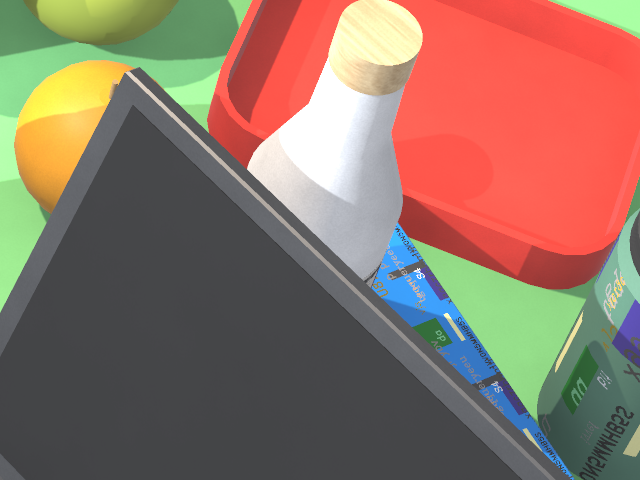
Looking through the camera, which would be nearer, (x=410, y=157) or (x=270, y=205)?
(x=270, y=205)

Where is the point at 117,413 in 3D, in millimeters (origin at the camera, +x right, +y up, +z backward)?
(-76, -65, -1037)

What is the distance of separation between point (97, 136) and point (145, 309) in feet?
0.215

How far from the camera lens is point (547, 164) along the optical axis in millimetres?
1247

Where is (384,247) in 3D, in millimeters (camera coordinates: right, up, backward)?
(24, -3, -1043)

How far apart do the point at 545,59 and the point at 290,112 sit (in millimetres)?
130

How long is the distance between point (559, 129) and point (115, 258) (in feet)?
1.021

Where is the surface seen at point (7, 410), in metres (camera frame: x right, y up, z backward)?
(-0.121, -0.066, -1.073)

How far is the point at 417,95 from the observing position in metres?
1.255

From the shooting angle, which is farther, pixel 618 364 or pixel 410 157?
pixel 410 157

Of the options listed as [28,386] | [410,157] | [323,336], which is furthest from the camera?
[410,157]

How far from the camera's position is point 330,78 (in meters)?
0.979

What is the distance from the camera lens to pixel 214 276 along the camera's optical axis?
0.989 meters

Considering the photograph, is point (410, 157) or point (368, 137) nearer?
point (368, 137)

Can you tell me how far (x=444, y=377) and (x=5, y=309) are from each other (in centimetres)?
20.1

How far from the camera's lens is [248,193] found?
97.0cm

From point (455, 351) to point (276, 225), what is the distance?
18.5 cm

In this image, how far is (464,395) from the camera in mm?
938

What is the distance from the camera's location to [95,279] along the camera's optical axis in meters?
1.025

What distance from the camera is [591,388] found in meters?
1.111

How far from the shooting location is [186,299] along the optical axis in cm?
100.0

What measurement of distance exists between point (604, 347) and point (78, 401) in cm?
20.9

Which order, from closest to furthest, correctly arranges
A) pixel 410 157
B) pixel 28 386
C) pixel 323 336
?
pixel 323 336
pixel 28 386
pixel 410 157
